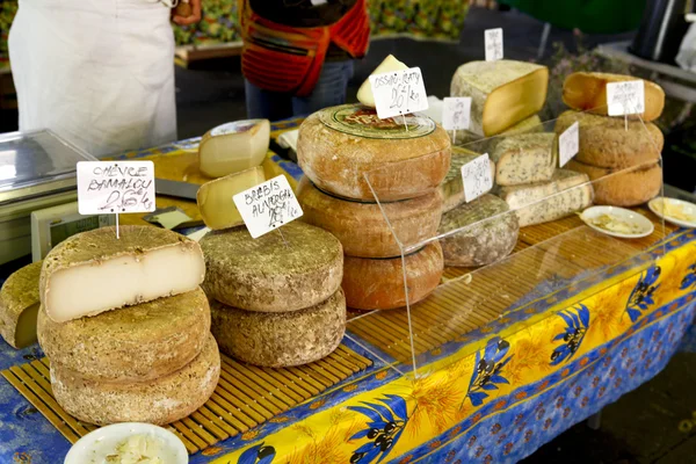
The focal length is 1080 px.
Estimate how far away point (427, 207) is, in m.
1.74
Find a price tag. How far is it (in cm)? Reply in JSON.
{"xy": [115, 187], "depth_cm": 151.6}
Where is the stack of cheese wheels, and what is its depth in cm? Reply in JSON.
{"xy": [376, 200], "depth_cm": 169.0}
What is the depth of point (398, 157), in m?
1.66
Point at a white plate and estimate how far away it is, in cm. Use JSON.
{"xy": [621, 216], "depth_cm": 221.5}
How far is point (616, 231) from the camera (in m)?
2.15
